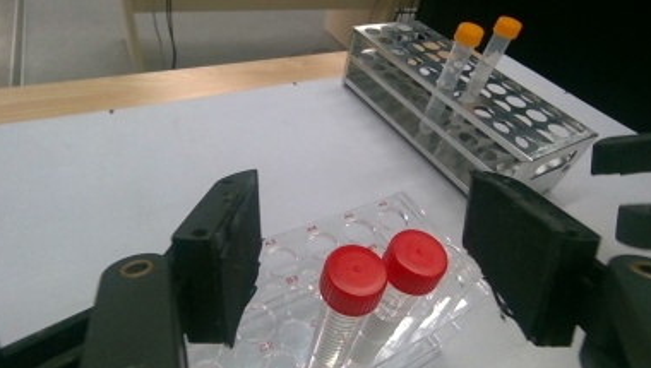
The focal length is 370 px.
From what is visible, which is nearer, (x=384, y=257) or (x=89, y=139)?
(x=384, y=257)

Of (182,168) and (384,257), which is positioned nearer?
(384,257)

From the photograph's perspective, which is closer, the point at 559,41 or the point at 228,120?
the point at 228,120

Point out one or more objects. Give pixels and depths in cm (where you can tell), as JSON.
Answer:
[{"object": "metal rack", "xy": [477, 115], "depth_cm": 31.1}, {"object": "clear plastic rack", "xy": [305, 243]}]

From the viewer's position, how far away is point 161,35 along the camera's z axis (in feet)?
5.201

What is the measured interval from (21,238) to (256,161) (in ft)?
0.579

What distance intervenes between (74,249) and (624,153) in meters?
0.357

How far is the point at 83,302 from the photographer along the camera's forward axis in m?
0.219

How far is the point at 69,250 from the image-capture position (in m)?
0.241

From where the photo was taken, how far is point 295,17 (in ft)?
8.047

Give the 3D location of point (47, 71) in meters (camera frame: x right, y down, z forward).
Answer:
(-1.213, -0.493, 1.607)

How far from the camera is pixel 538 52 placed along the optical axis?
3.748 ft

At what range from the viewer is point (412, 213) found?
0.217m

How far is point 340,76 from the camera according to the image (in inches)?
20.03

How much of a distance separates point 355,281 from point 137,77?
0.428 metres

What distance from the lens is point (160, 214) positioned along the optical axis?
0.901 ft

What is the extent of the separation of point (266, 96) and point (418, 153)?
0.583ft

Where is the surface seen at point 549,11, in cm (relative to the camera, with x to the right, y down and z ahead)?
(65.7, -50.8, 109.3)
